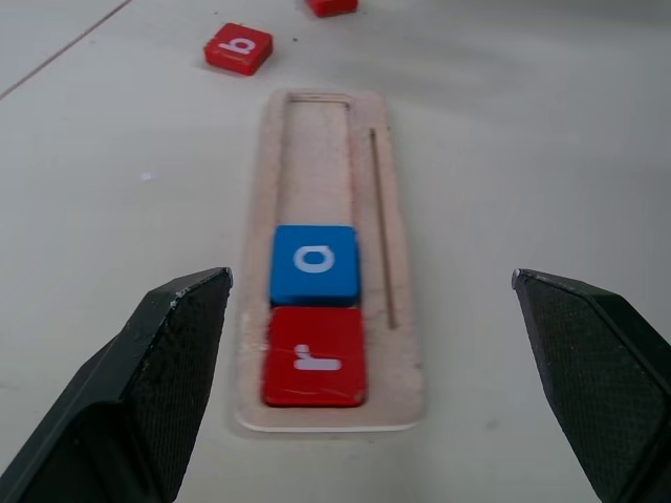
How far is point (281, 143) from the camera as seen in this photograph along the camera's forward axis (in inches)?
7.37

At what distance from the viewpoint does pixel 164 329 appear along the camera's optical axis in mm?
67

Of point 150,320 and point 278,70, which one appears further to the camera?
point 278,70

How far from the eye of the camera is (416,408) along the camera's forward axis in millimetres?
123

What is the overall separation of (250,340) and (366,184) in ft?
0.273

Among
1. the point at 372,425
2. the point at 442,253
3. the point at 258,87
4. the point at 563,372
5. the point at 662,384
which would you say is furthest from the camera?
the point at 258,87

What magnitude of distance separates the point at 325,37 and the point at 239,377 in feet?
0.659

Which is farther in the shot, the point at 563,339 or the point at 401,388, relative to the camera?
the point at 401,388

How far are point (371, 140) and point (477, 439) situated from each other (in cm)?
13.2

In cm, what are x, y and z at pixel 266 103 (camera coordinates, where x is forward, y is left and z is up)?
(20.4, 3.3, 7.6)

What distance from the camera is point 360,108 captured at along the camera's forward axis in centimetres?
20.3

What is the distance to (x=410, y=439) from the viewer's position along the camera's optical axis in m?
0.119

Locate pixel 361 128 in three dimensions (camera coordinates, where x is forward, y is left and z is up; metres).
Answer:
(0.195, -0.014, 0.060)

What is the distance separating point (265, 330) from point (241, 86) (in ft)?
0.453

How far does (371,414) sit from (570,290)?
0.223ft

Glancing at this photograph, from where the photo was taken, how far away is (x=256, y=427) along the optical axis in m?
0.119

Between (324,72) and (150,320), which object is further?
(324,72)

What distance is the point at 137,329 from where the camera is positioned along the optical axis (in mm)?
67

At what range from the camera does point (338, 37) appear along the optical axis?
23.8 cm

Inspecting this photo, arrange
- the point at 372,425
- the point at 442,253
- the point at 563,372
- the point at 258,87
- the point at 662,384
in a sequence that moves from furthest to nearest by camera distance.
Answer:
the point at 258,87, the point at 442,253, the point at 372,425, the point at 563,372, the point at 662,384

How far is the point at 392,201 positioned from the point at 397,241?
21mm

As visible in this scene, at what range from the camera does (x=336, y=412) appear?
0.398 ft

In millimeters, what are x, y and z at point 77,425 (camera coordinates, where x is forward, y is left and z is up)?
(53, 33, -22)
